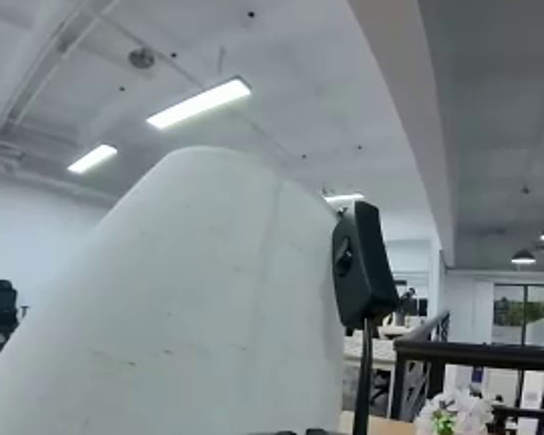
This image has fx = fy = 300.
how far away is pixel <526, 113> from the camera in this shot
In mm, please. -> 3353 millimetres
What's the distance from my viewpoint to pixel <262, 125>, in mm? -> 4976 millimetres
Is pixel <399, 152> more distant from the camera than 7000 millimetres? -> no
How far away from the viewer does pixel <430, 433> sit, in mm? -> 557 millimetres
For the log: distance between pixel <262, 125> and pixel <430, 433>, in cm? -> 487.4 centimetres
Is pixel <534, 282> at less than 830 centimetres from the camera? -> yes
